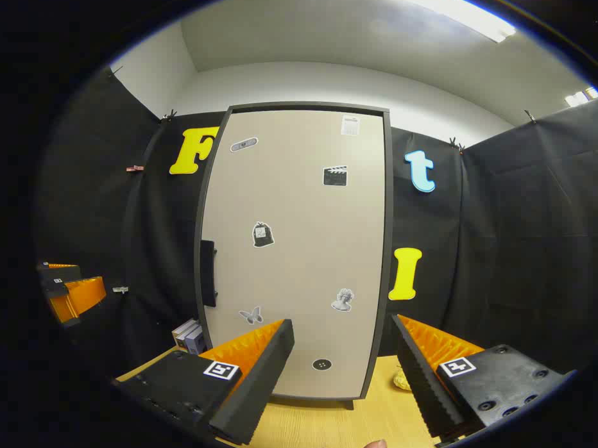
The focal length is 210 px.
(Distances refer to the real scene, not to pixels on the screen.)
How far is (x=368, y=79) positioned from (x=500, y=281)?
177.4 centimetres

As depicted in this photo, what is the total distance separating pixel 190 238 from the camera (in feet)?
2.962

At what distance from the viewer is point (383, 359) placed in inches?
23.70

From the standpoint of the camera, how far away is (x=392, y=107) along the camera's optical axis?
119.2cm

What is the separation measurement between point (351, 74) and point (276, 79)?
59.9 cm

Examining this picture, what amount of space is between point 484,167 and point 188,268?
1592 mm

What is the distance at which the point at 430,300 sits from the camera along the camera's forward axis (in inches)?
35.32

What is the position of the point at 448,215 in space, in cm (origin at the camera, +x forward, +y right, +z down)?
(91.2, 81.1, -6.0)

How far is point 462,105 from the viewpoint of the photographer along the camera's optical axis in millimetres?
1222

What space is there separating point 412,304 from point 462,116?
1.950 meters

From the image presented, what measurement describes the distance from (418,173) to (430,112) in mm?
895

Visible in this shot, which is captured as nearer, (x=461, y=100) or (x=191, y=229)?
(x=191, y=229)

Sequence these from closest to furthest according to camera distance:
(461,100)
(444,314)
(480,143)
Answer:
(480,143)
(444,314)
(461,100)

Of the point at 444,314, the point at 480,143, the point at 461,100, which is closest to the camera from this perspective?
the point at 480,143

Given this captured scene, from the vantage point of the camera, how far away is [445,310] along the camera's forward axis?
2.797 ft

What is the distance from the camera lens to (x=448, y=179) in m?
0.926

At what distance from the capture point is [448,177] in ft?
3.040

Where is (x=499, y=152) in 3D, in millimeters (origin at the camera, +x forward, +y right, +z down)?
(565, 918, -407)

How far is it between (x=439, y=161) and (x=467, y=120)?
107.6cm

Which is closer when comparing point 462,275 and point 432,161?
point 462,275

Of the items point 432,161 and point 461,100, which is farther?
point 461,100

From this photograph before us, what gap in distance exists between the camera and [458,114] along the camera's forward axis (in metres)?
1.229

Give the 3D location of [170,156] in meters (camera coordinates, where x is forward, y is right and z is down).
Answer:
(0.912, -0.717, -0.404)
